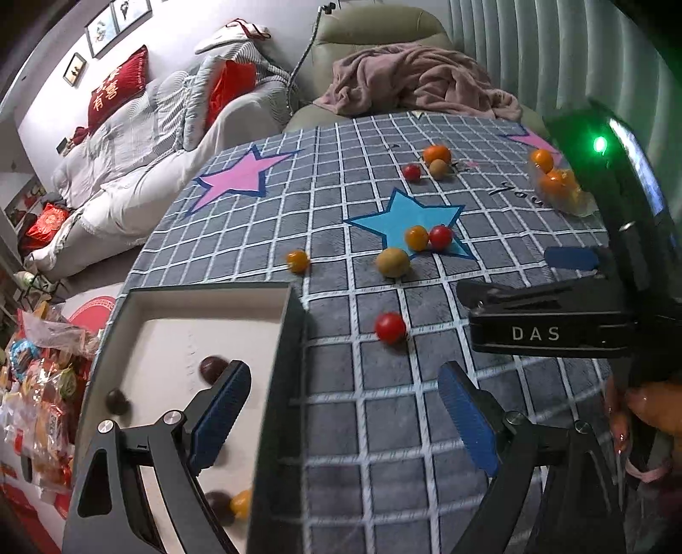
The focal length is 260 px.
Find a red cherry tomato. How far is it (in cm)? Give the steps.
Position in the image: (389, 326)
Edges: (382, 314), (398, 340)
Size in pixels = sqrt((398 - 382)^2 + (340 - 314)^2) = 31 px
Physical size ≈ 2.1 cm
Distance from the camera = focal length * physical size / size in pixels = 260 * 2.1 / 31 = 17.6 cm
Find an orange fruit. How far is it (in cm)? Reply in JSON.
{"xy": [434, 152], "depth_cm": 29.7}
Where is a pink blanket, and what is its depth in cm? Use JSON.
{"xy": [382, 79], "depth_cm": 65.5}
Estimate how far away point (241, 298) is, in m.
0.206
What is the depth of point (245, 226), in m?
0.303
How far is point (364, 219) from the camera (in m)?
0.270
